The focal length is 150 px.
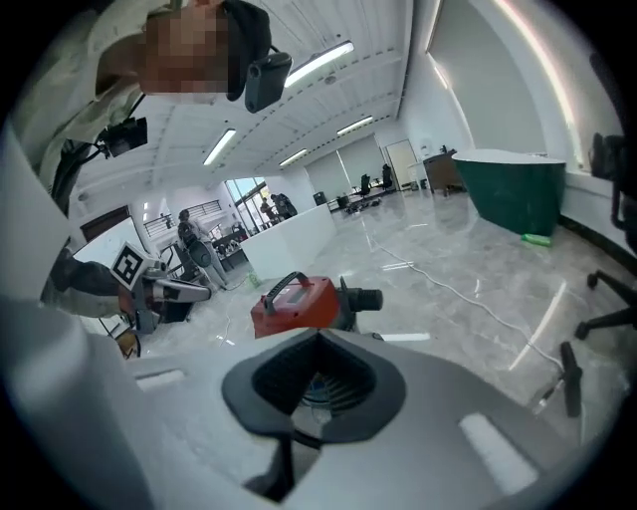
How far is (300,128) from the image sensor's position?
3675mm

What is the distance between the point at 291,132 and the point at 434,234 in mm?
4631

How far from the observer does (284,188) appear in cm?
606.7

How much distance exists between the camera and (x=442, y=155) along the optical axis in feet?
6.586

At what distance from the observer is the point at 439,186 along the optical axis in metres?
2.410

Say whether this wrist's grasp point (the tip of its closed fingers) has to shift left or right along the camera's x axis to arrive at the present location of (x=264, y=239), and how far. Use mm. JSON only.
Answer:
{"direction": "left", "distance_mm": 611}

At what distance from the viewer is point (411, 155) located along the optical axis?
14.814 feet

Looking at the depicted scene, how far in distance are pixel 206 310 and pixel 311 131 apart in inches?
213.00

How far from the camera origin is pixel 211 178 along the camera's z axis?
3674 millimetres

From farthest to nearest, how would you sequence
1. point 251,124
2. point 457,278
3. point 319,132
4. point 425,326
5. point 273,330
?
point 319,132 > point 251,124 > point 457,278 > point 425,326 > point 273,330

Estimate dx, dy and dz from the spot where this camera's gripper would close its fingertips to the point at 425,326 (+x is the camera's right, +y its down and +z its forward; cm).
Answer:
(46.7, 26.6, 43.3)

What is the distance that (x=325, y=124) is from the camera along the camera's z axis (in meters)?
3.858

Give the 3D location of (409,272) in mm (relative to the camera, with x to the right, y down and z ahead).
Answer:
(602, 129, 921)

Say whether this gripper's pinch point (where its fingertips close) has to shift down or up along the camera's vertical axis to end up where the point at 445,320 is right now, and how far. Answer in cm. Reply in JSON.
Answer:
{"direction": "down", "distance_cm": 24.0}

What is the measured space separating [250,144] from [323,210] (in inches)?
123.80

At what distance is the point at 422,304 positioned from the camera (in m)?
0.652

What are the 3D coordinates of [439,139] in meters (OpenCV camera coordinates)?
(2.583, -2.461, 2.259)

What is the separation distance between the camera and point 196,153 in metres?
2.444

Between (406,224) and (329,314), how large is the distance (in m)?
1.857

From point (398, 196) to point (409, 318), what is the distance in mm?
4387

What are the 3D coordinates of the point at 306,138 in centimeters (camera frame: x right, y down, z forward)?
(-48.6, -392.2, 439.8)

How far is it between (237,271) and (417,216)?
3.614m

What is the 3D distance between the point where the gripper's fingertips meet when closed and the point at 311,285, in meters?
0.262

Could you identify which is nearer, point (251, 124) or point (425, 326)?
point (425, 326)

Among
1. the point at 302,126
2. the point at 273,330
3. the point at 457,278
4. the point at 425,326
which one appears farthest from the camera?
the point at 302,126

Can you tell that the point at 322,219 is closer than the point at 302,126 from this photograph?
Yes

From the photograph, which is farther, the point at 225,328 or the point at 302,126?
the point at 302,126
